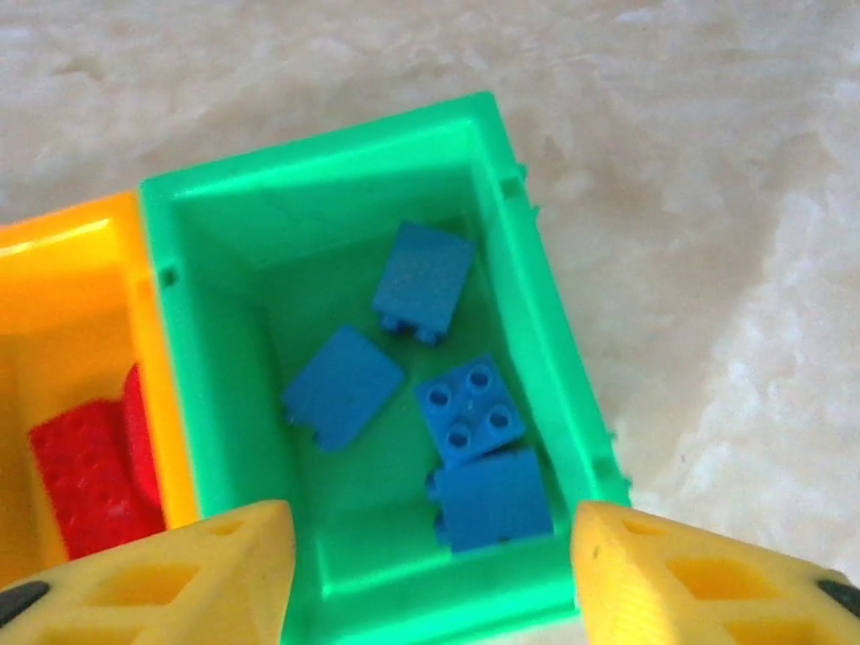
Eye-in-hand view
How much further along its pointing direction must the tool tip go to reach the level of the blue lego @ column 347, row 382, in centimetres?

10.4 cm

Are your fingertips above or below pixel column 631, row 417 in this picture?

below

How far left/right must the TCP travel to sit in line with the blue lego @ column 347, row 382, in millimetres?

left 32 mm

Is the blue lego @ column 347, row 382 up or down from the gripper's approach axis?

down

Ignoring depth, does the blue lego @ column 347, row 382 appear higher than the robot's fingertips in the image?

yes

